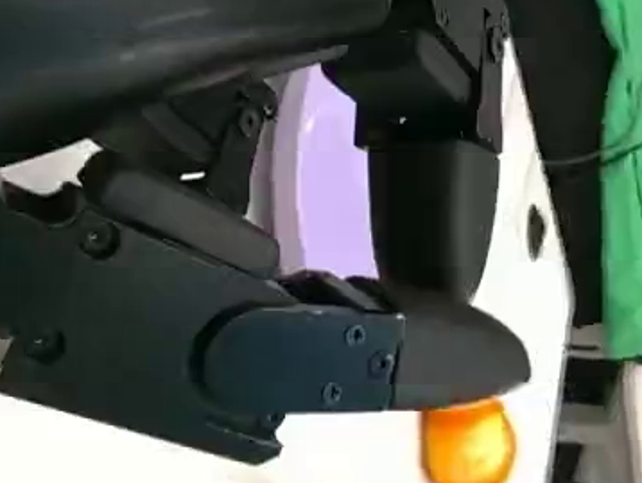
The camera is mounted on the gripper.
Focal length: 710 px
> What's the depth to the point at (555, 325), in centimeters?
That's 75.5 centimeters.
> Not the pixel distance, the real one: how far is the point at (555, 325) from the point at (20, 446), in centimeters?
I get 65.2 centimeters.
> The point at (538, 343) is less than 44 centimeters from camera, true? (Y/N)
N.
